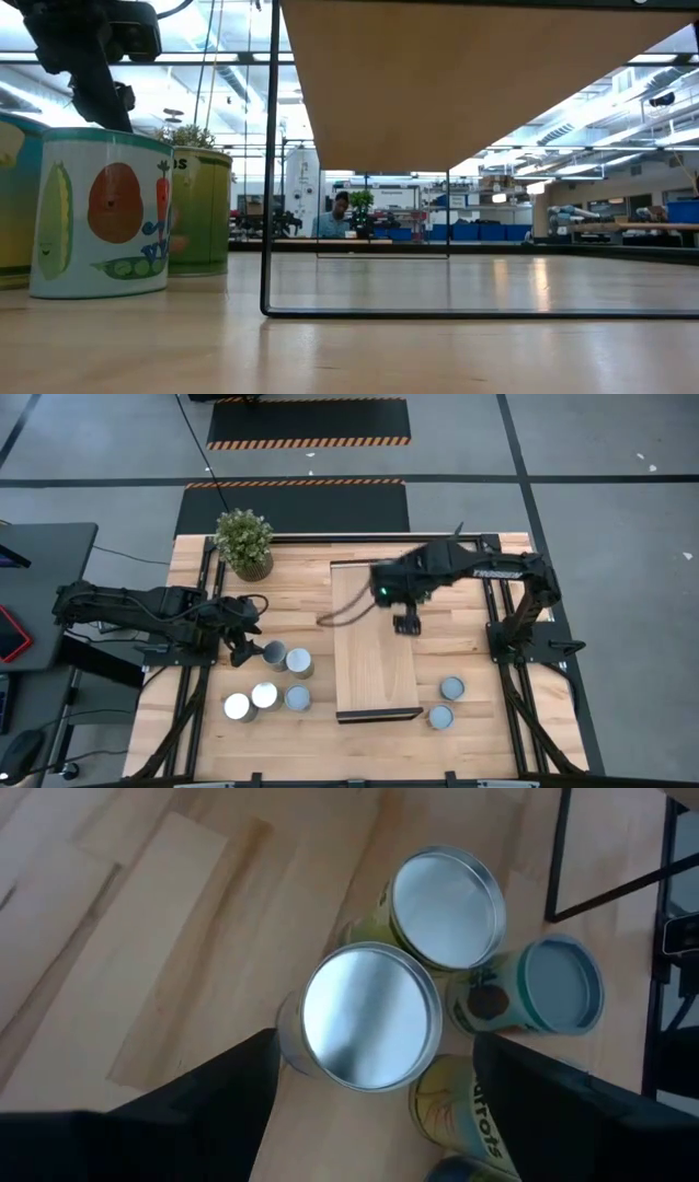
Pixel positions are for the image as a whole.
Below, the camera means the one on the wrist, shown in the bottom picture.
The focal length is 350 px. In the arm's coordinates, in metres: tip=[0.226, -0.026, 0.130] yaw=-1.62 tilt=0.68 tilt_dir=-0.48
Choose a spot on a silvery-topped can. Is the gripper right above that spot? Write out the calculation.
Silvery-topped can: at (371, 1015)
Where the gripper would land: (342, 1058)
Error right in the picture ≈ 0.014 m
Error up in the picture ≈ 0.019 m
Picture right, in the arm's axes = (cos(yaw), sin(yaw)) = (cos(-1.62), sin(-1.62)) = (-0.049, -0.999)
Picture up, in the arm's axes = (-sin(yaw), cos(yaw)) = (0.999, -0.049)
Move = error right × picture right + error up × picture up = 0.014 × (-0.049, -0.999) + 0.019 × (0.999, -0.049) = (0.018, -0.015) m
Goal = tip + move = (0.226, -0.026) + (0.018, -0.015) = (0.244, -0.041) m
Length of the move = √(0.018² + (-0.015)²) = 0.023 m
Lined up (within 0.02 m)? 0.023 ≥ 0.02, so no
